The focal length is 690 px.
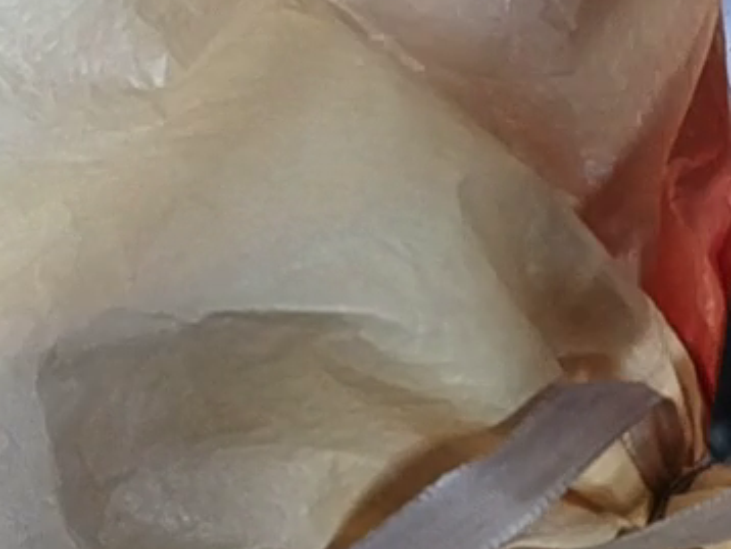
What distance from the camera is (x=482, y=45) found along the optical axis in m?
0.119

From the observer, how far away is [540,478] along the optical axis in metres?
0.087

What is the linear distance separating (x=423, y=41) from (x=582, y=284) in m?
0.053

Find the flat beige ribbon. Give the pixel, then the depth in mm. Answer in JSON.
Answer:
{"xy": [486, 505], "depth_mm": 85}

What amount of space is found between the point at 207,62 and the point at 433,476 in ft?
0.238

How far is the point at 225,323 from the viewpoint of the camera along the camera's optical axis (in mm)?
89

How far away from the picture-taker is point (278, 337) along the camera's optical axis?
90mm

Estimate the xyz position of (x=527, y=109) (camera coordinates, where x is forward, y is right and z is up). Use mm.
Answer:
(117, 28, 29)

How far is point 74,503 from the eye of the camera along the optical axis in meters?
0.082

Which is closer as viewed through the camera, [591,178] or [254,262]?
[254,262]

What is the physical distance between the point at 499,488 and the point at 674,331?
0.131 feet

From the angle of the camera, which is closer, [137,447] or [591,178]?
[137,447]

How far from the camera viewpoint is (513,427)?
8.9 cm

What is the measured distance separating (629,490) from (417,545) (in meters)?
0.034

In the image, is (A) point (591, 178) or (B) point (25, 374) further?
(A) point (591, 178)

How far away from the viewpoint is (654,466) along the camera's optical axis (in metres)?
0.094

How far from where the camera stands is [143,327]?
3.44 inches

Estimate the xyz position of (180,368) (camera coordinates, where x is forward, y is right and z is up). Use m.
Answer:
(0.087, -0.024, -0.012)
